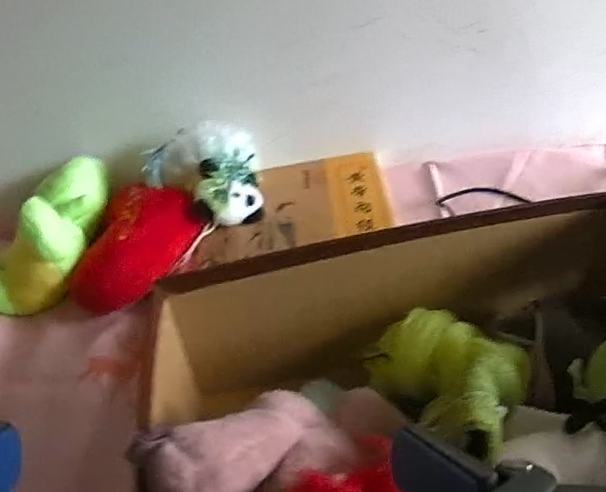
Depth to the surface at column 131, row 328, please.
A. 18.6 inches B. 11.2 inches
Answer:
A.
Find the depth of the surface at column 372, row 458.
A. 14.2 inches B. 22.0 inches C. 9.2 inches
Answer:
C.
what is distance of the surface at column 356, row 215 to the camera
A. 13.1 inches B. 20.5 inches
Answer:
B.
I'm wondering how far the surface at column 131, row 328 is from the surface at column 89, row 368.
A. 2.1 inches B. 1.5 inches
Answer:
A.
